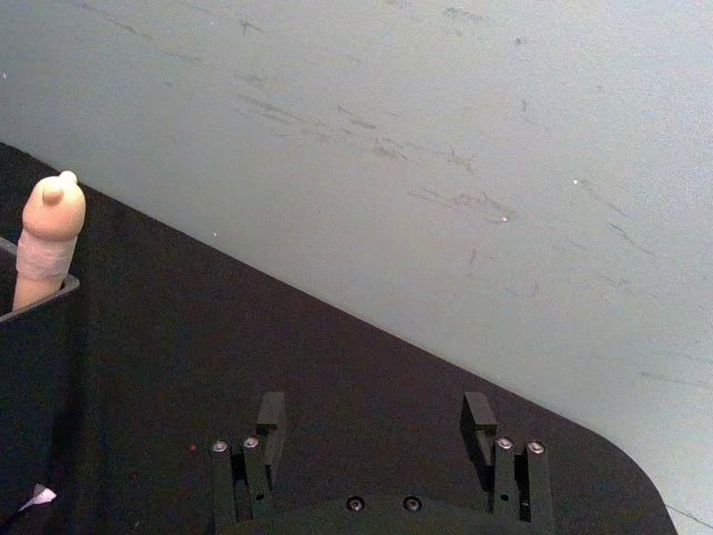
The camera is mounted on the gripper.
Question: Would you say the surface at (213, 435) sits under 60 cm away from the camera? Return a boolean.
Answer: true

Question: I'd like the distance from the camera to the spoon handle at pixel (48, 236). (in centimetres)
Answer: 14.3 cm

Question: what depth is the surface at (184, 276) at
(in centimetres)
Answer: 40.3 cm

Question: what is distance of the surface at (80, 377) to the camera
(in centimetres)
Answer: 28.3 cm

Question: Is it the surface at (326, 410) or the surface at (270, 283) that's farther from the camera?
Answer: the surface at (270, 283)

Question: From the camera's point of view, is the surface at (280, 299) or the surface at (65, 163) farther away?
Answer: the surface at (65, 163)

